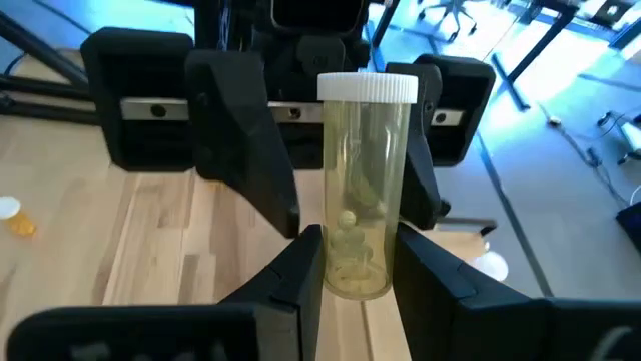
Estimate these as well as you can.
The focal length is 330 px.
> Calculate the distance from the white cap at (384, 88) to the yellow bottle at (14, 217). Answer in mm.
~500 millimeters
